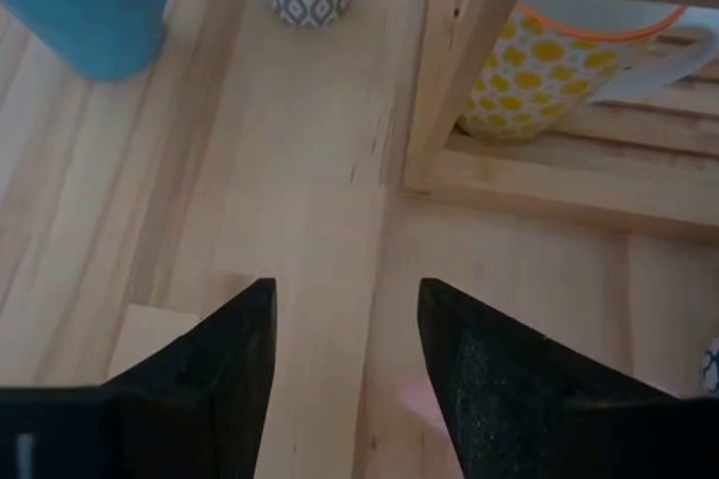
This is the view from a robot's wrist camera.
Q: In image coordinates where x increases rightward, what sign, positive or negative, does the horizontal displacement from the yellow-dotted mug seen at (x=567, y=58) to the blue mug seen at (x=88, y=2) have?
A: negative
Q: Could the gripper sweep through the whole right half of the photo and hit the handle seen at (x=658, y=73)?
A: yes
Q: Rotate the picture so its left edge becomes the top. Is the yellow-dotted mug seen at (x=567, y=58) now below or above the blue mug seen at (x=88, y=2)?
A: below
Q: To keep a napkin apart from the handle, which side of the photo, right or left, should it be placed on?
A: left
